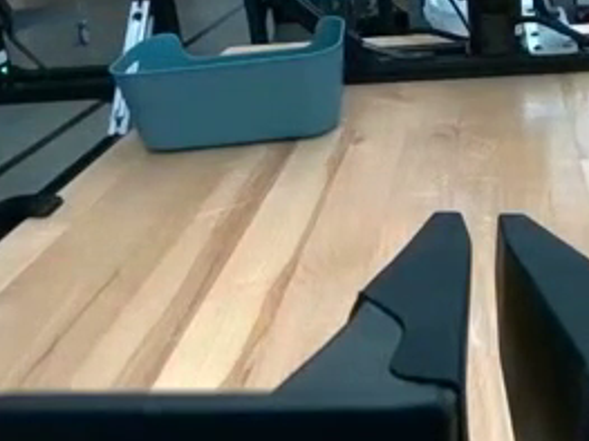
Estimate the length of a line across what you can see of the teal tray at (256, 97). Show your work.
Real size ≈ 18.6 cm
Edges: (124, 96), (340, 75)
Size in pixels = √((340 - 124)² + (96 - 75)²) = 217 px
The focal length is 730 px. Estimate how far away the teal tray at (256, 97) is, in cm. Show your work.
Distance = focal length · real size / size in pixels = 730 · 18.6 / 217 = 62.6 cm
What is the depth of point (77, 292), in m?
0.445
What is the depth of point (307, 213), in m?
0.514
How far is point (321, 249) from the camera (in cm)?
46.5
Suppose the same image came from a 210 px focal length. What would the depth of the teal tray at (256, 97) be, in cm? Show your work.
Distance = focal length · real size / size in pixels = 210 · 18.6 / 217 = 18.0 cm
